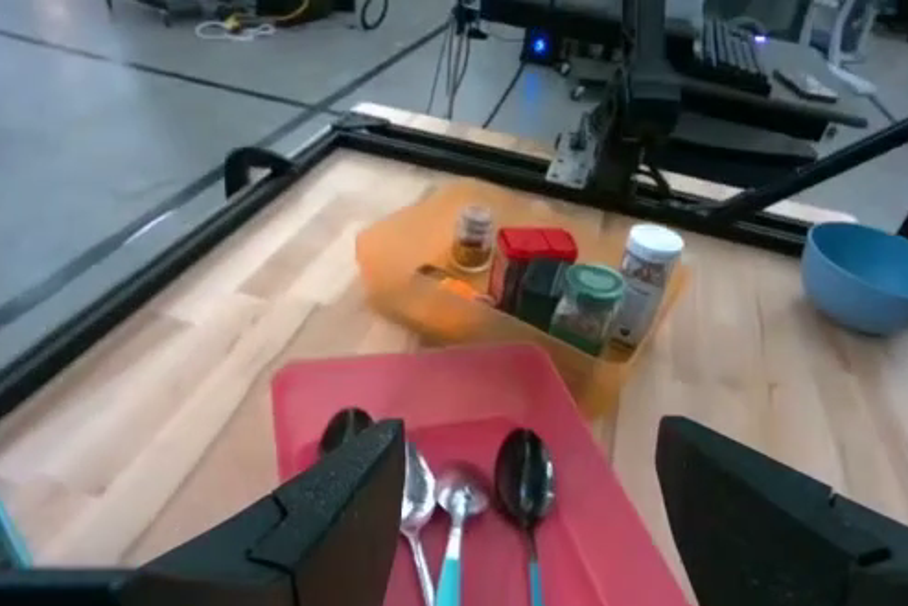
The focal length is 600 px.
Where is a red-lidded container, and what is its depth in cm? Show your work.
Pixel: (525, 245)
Opposite edges: (488, 286), (558, 229)
Span in the image = sqrt((558 - 488)**2 + (286 - 229)**2) = 90 px
Physical span ~ 7.9 cm
Distance from the camera = focal length * physical span / span in the image = 600 * 7.9 / 90 = 52.7 cm
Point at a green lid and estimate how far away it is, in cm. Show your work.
Pixel: (595, 284)
Opposite edges: (565, 281), (624, 286)
Span in the image = sqrt((624 - 565)**2 + (286 - 281)**2) = 59 px
Physical span ~ 4.3 cm
Distance from the camera = focal length * physical span / span in the image = 600 * 4.3 / 59 = 43.7 cm
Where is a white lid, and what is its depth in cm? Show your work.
Pixel: (652, 242)
Opposite edges: (628, 236), (682, 249)
Span in the image = sqrt((682 - 628)**2 + (249 - 236)**2) = 56 px
Physical span ~ 4.5 cm
Distance from the camera = focal length * physical span / span in the image = 600 * 4.5 / 56 = 48.2 cm
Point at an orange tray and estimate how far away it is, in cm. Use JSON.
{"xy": [404, 242], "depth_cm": 56.8}
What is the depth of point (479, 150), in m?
0.825
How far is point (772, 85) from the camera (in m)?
1.161
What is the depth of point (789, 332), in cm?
61.2
